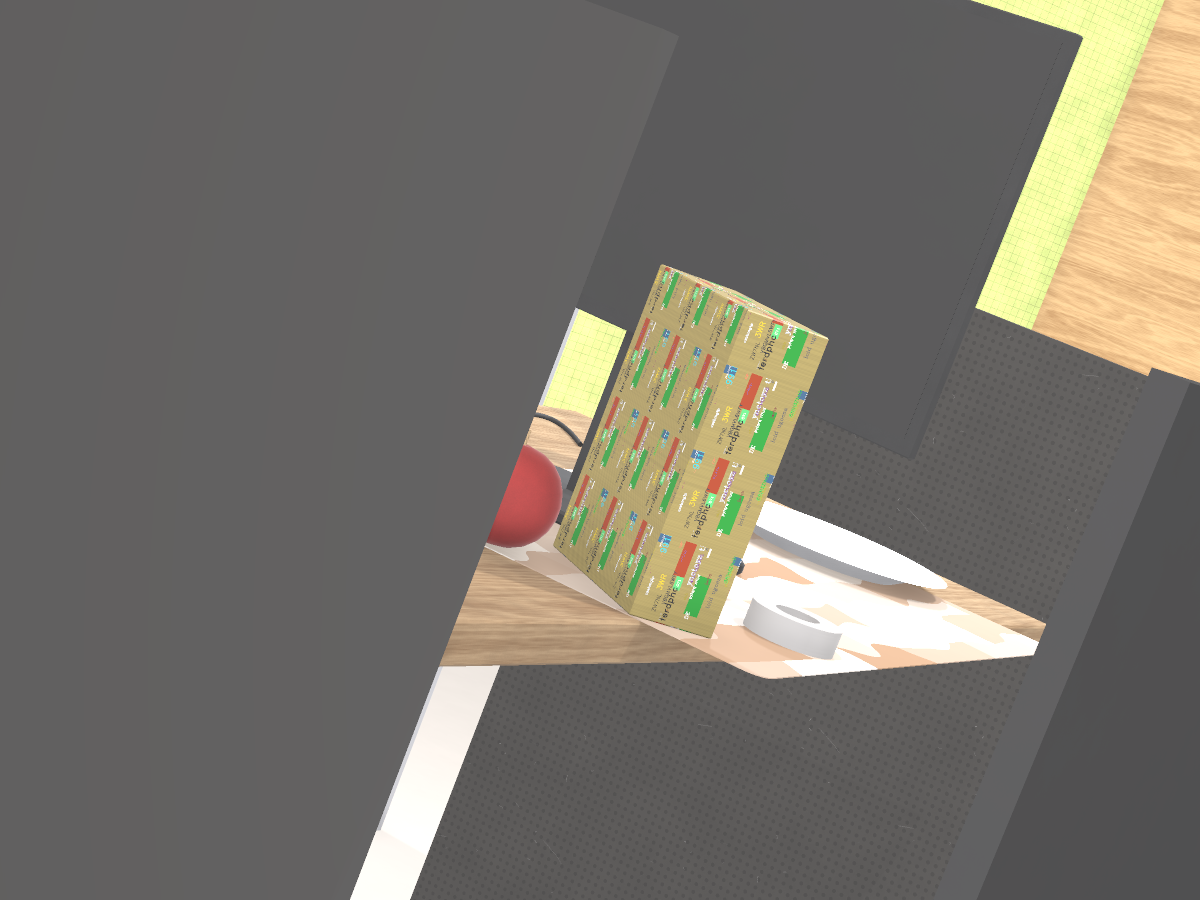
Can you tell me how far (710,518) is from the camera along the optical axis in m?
1.685

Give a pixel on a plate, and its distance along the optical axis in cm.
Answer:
(839, 549), 233.8 cm

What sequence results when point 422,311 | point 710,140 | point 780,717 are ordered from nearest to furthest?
point 422,311
point 710,140
point 780,717

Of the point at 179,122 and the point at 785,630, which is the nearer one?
the point at 179,122

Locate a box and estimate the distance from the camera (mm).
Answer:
[688,450], 1675 mm

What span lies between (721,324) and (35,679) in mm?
477

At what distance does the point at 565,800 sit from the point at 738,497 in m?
1.075

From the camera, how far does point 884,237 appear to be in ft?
6.170

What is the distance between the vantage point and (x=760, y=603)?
1795 millimetres

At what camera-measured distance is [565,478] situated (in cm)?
208.9

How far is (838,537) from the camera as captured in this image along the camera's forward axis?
2366 millimetres

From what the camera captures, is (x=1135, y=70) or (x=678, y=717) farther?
(x=1135, y=70)

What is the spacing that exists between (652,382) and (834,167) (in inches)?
10.29

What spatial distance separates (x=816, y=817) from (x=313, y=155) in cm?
125.5

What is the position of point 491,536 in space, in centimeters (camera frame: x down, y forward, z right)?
(5.6, 172.1, -7.0)

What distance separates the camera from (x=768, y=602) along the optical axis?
71.31 inches

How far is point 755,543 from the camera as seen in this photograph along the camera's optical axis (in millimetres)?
2208

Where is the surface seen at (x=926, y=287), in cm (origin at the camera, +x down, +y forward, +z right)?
(-11.3, 185.4, 22.7)

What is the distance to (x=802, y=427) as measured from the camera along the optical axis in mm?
2608
